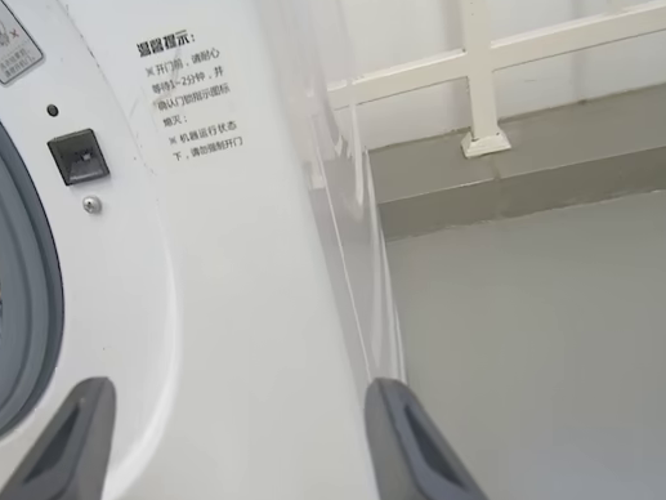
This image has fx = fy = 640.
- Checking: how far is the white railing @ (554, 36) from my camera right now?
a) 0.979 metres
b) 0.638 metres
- a
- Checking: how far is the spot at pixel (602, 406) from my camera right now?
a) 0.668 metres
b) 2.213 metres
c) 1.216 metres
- a
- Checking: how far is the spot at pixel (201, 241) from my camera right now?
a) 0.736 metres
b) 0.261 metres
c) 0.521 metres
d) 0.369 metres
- b
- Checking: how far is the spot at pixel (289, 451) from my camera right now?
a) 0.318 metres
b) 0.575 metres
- a
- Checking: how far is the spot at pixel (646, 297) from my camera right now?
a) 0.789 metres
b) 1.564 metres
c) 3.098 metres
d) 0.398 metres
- a
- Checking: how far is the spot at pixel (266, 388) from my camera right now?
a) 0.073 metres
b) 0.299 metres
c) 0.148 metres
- b
